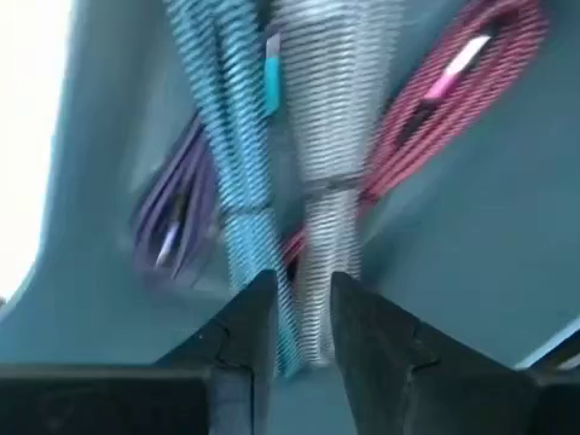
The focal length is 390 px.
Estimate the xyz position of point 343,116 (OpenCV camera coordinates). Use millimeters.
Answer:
(18, -34, 134)

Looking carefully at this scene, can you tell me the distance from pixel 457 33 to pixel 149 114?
11.5cm

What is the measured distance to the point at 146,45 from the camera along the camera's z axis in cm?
13.6

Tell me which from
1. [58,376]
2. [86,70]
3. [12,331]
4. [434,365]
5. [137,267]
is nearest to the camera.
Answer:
[58,376]

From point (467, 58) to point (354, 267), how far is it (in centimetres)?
8.9

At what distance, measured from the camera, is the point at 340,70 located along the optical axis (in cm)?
12.6

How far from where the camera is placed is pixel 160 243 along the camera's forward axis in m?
0.178

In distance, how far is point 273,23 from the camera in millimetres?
118

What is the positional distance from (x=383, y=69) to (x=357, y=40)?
1.7 cm

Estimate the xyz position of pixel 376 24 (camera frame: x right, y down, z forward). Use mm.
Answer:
(26, -59, 122)

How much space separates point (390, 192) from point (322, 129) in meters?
0.049

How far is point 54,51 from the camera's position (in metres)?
0.144

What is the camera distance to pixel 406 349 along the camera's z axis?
6.5 cm

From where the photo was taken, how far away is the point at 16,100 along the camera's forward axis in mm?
155

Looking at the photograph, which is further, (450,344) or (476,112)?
(476,112)

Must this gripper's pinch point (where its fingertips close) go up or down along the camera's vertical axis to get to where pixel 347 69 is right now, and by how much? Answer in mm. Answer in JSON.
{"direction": "up", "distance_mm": 66}

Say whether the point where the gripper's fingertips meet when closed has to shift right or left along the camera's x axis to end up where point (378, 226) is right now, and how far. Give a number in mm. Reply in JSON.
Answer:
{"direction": "right", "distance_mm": 35}

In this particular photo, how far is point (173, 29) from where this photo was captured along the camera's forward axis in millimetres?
136

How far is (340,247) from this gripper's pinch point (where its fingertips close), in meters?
0.052

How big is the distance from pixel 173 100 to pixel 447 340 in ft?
0.423

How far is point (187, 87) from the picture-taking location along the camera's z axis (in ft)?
0.487

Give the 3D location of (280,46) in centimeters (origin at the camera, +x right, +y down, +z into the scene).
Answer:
(-0.3, -5.3, 12.1)

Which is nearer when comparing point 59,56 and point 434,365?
point 434,365

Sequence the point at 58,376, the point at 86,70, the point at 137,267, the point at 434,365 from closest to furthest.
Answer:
the point at 58,376 < the point at 434,365 < the point at 86,70 < the point at 137,267

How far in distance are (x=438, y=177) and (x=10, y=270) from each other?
0.227 m

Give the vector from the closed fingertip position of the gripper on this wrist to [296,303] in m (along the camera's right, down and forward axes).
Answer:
(-0.002, 0.018, 0.058)

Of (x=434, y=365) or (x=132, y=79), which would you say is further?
(x=132, y=79)
